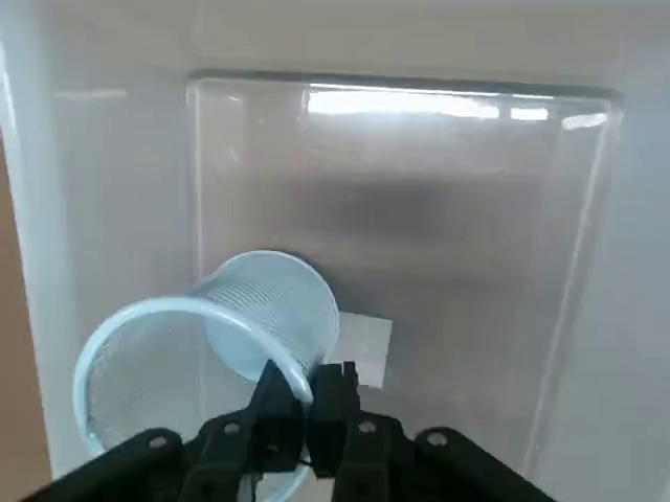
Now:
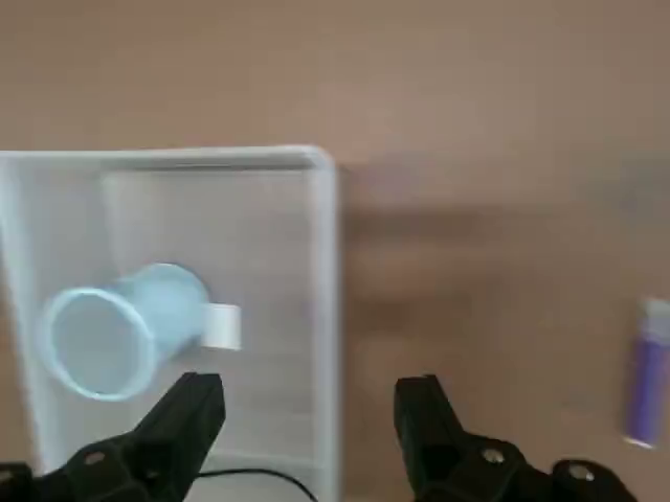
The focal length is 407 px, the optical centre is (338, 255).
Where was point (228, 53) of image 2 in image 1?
out of view
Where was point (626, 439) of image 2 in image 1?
out of view
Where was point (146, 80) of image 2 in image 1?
out of view
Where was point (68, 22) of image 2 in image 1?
out of view
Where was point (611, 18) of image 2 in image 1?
out of view
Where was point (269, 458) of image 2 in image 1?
out of view
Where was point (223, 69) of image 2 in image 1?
out of view
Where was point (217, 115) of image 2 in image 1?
out of view
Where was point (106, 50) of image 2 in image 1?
out of view
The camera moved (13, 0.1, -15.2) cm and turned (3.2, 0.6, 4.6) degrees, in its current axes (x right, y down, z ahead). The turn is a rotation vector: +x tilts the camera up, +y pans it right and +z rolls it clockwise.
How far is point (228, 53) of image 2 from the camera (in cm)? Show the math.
Same point in image 1: out of view, so can't triangulate
Depth ≈ 34.2 cm
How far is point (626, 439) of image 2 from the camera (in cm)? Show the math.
Same point in image 1: out of view, so can't triangulate
Depth ≈ 36.4 cm
